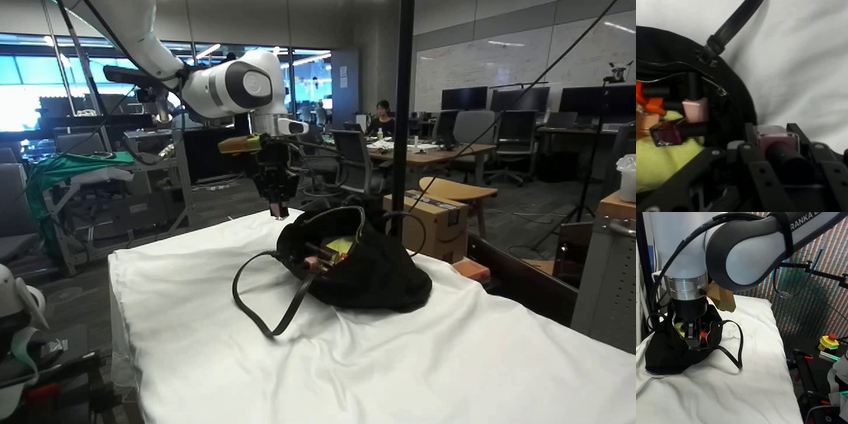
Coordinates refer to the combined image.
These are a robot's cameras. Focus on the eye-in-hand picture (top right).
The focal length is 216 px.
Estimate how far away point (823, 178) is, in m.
0.095
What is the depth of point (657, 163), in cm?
27.1
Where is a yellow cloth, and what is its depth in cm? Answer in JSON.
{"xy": [651, 164], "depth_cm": 27.0}
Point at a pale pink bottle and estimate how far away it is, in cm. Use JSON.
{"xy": [695, 110], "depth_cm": 26.1}
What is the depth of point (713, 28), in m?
0.294
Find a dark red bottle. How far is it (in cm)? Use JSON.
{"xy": [667, 133], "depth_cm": 25.8}
